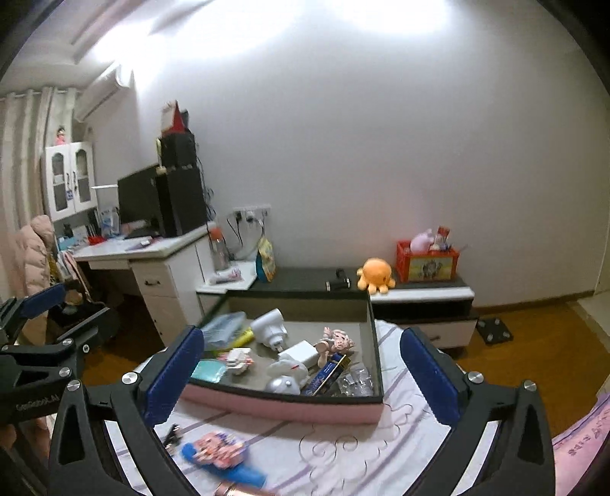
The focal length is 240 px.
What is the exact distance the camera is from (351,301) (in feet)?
1.348

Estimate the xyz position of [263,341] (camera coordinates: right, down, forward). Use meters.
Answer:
(-0.057, 0.126, 0.352)

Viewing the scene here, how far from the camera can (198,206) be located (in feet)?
4.156

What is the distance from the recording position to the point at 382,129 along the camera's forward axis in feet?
3.449

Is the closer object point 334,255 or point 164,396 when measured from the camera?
point 164,396

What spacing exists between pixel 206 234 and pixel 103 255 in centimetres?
68.6

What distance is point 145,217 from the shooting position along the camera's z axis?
1.316 m

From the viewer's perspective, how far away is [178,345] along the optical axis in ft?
0.274

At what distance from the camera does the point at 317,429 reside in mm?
222

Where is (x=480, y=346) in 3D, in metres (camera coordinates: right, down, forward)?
(1.086, 0.510, 1.037)

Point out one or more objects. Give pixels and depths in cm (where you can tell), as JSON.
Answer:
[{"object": "blue carton", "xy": [326, 374], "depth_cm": 26.4}, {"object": "pink storage box", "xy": [282, 406], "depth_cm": 22.3}, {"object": "clear floss case", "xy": [363, 382]}, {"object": "orange plush", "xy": [376, 275], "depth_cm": 105.9}, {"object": "red box", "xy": [427, 261], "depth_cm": 106.7}]

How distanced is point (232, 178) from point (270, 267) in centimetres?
57.7

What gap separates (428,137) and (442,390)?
53.41 inches

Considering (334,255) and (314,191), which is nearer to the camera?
(314,191)

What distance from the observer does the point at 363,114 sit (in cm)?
104.0

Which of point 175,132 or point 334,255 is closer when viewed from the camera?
point 175,132

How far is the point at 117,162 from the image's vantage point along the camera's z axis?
141.6 centimetres

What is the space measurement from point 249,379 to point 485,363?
1321 millimetres
